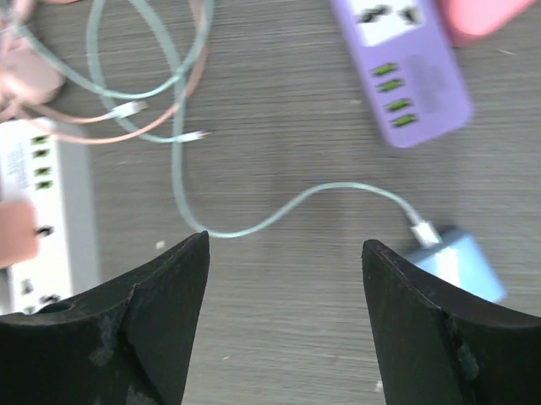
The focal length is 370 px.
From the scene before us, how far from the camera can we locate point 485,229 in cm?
22.5

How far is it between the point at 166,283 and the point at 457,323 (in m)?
0.073

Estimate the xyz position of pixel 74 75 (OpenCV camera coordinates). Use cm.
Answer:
(-14.7, -9.6, 28.2)

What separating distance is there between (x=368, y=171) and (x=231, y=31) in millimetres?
135

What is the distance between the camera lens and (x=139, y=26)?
26.9cm

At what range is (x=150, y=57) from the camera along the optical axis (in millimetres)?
269

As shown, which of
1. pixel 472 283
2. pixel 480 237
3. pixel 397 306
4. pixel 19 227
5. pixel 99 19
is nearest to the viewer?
pixel 397 306

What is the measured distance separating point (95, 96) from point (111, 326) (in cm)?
25.4

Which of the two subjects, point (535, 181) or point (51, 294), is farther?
point (51, 294)

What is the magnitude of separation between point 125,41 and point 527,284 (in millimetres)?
323

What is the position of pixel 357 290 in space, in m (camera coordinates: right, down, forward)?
(0.060, 0.061, 0.247)

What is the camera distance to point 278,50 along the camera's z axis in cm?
24.8

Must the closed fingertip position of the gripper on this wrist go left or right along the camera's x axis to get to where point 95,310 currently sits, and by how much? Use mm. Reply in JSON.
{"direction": "left", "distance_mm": 40}

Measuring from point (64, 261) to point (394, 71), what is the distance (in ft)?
0.818

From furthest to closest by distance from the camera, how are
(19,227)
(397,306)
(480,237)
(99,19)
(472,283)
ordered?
(99,19) → (19,227) → (480,237) → (472,283) → (397,306)

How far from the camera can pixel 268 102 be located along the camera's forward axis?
25.2cm

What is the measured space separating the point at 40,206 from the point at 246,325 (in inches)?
6.56

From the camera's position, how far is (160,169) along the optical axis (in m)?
0.273

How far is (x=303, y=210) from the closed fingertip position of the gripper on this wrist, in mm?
104

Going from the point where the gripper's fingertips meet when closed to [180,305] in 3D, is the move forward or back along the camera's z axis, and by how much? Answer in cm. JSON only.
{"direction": "back", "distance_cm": 3.7}

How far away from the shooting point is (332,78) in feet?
0.790

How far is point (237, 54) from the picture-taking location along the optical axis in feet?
0.833

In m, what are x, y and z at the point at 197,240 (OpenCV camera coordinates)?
(-0.027, 0.014, 0.136)

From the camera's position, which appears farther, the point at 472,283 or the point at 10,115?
the point at 10,115

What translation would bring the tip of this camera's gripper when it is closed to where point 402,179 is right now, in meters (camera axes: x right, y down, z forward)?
(0.081, -0.033, 0.086)

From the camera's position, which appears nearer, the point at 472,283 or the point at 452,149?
the point at 472,283

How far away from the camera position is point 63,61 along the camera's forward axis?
0.933 feet
